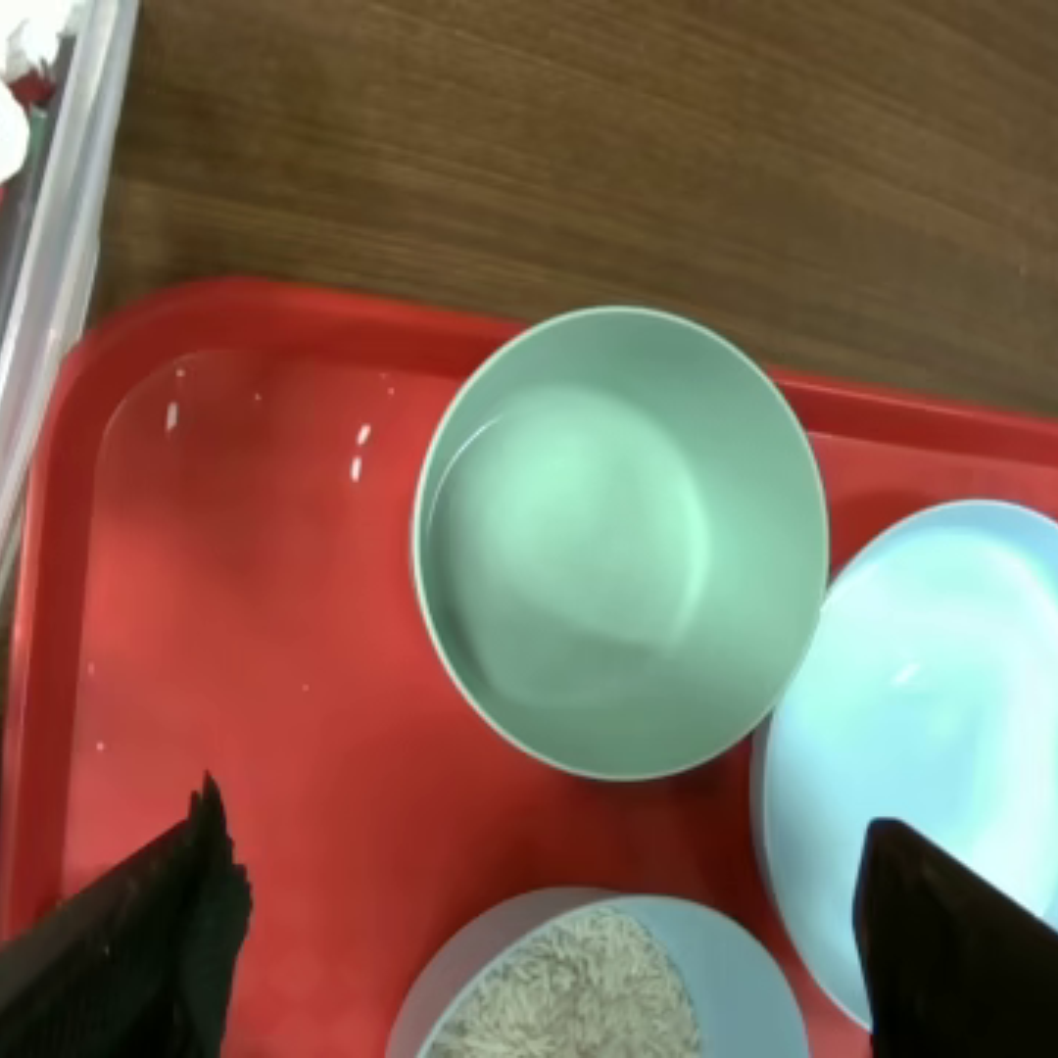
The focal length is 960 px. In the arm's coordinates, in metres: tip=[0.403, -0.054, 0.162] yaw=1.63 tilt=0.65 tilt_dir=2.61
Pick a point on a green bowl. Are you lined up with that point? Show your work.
Green bowl: at (618, 515)
Going straight down, the gripper lands at: (296, 698)
Gap right in the picture: about 0.095 m
Gap up in the picture: about 0.052 m
Picture right, in the arm's axes = (cos(yaw), sin(yaw)) = (cos(1.63), sin(1.63)) = (-0.059, 0.998)
Picture up, in the arm's axes = (-sin(yaw), cos(yaw)) = (-0.998, -0.059)
Move = gap right * picture right + gap up * picture up = 0.095 * (-0.059, 0.998) + 0.052 * (-0.998, -0.059) = (-0.058, 0.092) m
Goal = tip + move = (0.403, -0.054) + (-0.058, 0.092) = (0.345, 0.038) m
Distance to move = sqrt((-0.058)^2 + 0.092^2) = 0.109 m
Lined up (within 0.02 m)? 0.109 >= 0.02, so no
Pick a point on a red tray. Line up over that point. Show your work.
Red tray: at (227, 659)
Going straight down, the gripper lands at: (296, 698)
Gap right in the picture: about -0.018 m
Gap up in the picture: about 0.011 m
Picture right, in the arm's axes = (cos(yaw), sin(yaw)) = (cos(1.63), sin(1.63)) = (-0.059, 0.998)
Picture up, in the arm's axes = (-sin(yaw), cos(yaw)) = (-0.998, -0.059)
Move = gap right * picture right + gap up * picture up = -0.018 * (-0.059, 0.998) + 0.011 * (-0.998, -0.059) = (-0.010, -0.019) m
Goal = tip + move = (0.403, -0.054) + (-0.010, -0.019) = (0.393, -0.073) m
Distance to move = sqrt((-0.010)^2 + (-0.019)^2) = 0.021 m
Lined up before the move (within 0.02 m)? 0.021 >= 0.02, so no
